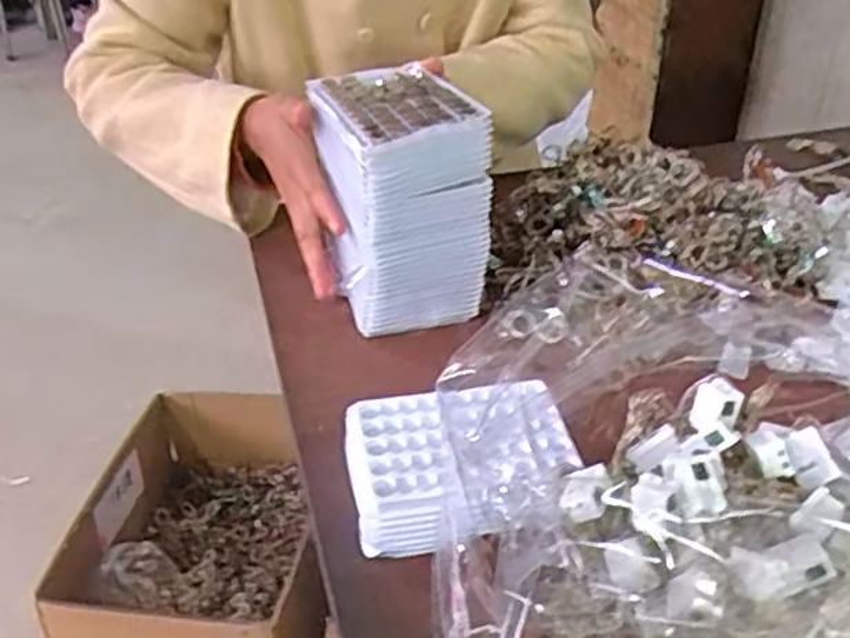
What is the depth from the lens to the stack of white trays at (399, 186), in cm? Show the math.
Opposite edges: (399, 67), (399, 333)
Physical size parallel to the image plane ≈ 20.0 cm
Size in the image = 333 - 67 = 266 px
Focal length ≈ 850 px
Distance from the camera = focal length × physical size / size in the image = 850 × 20.0 / 266 = 63.9 cm
